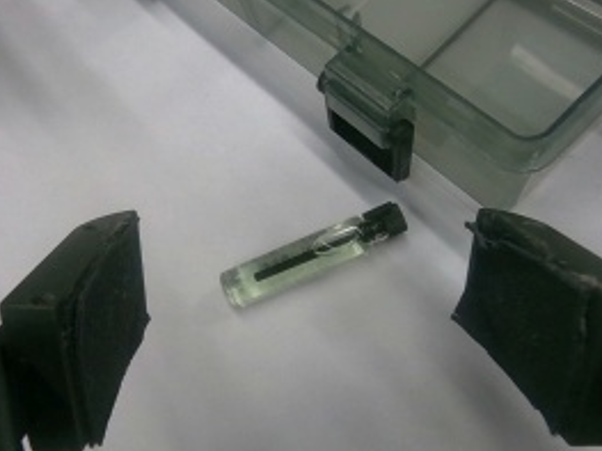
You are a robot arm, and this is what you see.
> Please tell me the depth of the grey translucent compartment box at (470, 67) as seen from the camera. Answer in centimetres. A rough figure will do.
around 14 centimetres
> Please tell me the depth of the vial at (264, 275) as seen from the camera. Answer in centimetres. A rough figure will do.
around 14 centimetres
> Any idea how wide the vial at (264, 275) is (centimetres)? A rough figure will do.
around 1 centimetre
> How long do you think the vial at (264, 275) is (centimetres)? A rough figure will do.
around 5 centimetres
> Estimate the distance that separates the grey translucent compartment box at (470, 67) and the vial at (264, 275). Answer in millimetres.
around 83 millimetres
